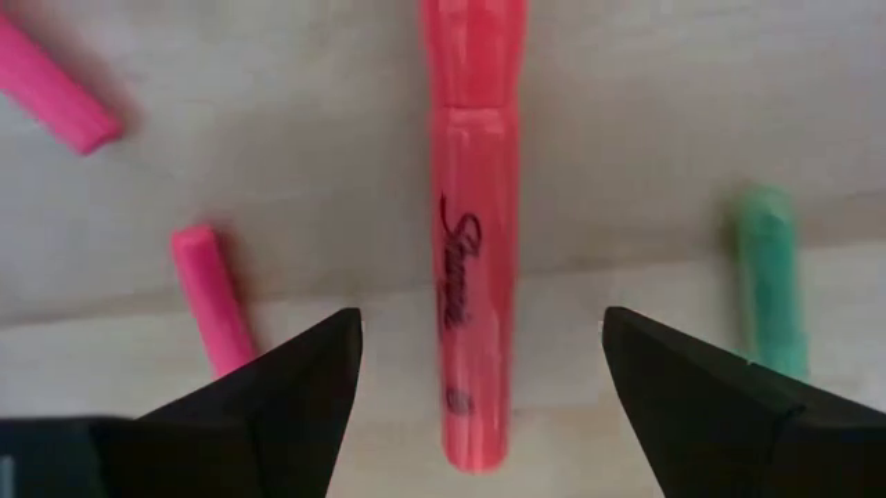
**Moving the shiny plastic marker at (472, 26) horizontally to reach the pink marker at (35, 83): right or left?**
Left

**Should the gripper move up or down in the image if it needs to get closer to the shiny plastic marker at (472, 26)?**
Up

